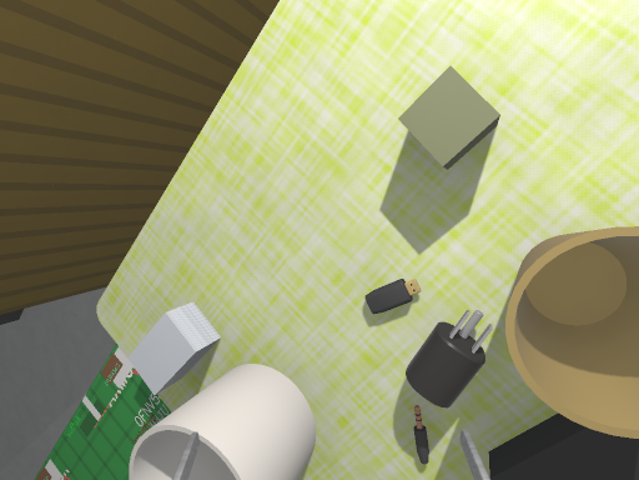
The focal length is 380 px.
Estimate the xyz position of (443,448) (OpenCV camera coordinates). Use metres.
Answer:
(0.076, 0.127, 0.231)

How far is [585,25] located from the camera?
180 mm

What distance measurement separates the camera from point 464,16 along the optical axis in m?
0.199

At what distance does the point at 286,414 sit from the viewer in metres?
0.242

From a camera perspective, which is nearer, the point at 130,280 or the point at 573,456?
the point at 573,456

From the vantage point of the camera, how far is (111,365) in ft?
1.115

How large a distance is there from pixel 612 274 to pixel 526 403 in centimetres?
8.3

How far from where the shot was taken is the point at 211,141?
0.269 metres

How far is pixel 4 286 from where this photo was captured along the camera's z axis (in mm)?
629

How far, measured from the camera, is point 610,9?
17.6cm

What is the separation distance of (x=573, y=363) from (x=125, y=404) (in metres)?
0.346

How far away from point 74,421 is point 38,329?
179.7cm

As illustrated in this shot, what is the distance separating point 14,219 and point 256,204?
499 mm

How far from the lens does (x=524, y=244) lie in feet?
0.660

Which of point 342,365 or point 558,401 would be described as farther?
point 342,365

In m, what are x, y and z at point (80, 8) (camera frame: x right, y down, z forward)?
(-0.272, -0.263, 0.431)

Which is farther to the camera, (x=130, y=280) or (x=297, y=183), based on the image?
(x=130, y=280)
